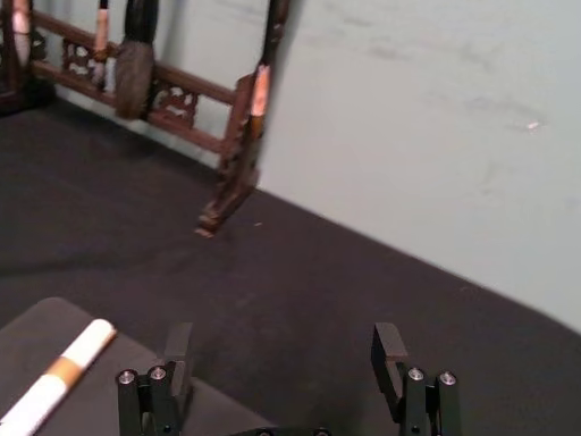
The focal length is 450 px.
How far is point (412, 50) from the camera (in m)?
0.335
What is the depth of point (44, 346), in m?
0.252
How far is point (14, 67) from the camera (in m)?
0.417
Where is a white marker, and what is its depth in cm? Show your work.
Position in the image: (44, 401)
Edges: (29, 389), (52, 411)
Size in pixels = sqrt((52 - 29)^2 + (411 - 389)^2) = 32 px
Actual size ≈ 1.6 cm
Distance = focal length * actual size / size in pixels = 450 * 1.6 / 32 = 22.5 cm
